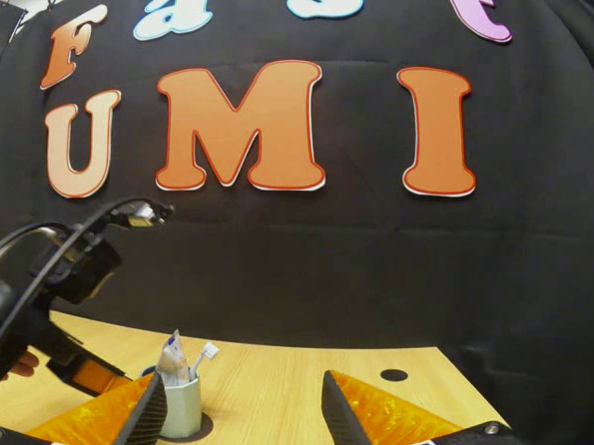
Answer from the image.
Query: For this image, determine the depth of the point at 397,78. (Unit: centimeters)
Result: Roughly 52.8 cm from the viewpoint.
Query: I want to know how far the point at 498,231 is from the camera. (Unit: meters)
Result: It's 0.533 m away.
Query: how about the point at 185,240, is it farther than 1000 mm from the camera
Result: No
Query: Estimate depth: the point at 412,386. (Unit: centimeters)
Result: The depth is 43.3 cm.
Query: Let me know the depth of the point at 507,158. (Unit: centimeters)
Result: It's 51.0 cm away.
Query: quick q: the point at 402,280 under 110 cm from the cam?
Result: Yes
